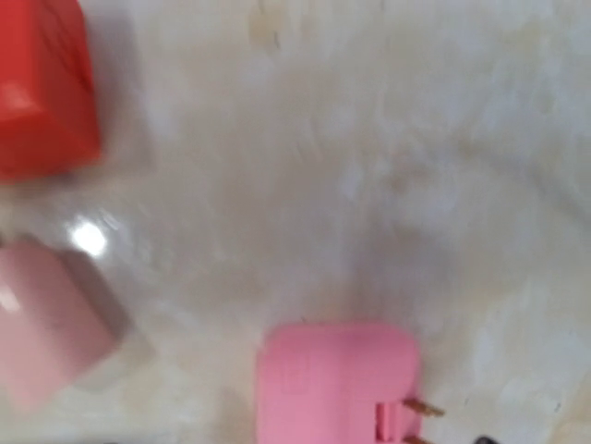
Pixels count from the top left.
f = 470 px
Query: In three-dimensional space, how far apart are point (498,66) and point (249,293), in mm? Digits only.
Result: 138
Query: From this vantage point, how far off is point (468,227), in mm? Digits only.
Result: 177
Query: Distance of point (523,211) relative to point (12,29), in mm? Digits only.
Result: 187
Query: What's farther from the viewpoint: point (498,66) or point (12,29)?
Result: point (498,66)
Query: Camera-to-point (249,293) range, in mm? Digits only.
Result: 165
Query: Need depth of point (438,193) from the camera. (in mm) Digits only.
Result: 176
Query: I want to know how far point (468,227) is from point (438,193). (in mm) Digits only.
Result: 18
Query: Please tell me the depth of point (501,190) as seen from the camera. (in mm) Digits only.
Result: 180
